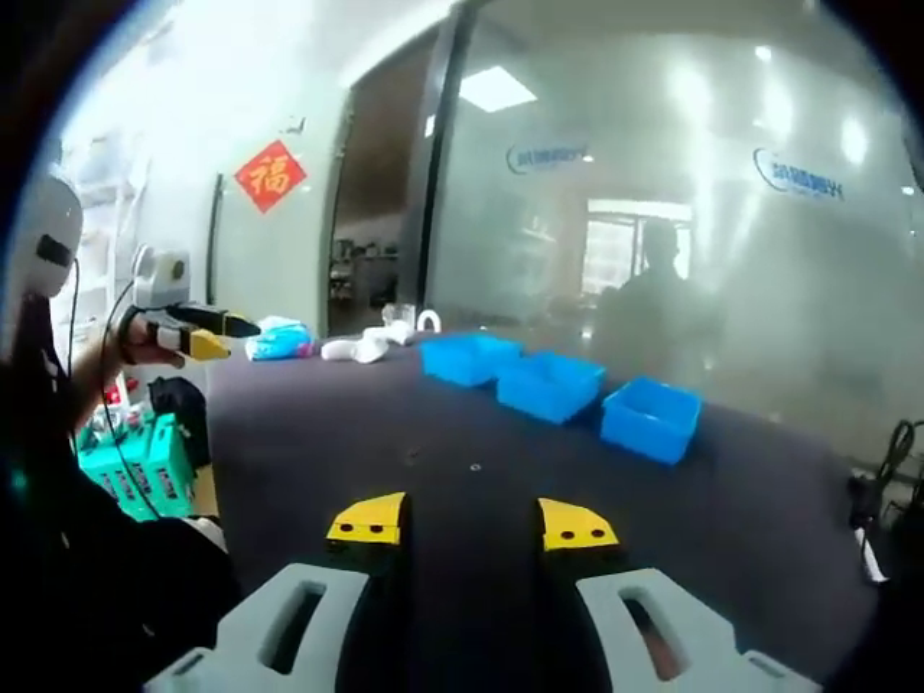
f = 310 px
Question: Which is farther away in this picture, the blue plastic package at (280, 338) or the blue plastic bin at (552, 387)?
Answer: The blue plastic package

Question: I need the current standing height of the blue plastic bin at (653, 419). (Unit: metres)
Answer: 0.048 m

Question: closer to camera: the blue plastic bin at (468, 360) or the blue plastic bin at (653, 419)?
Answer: The blue plastic bin at (653, 419)

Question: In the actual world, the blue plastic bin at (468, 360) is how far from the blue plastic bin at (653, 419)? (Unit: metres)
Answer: 0.283 m

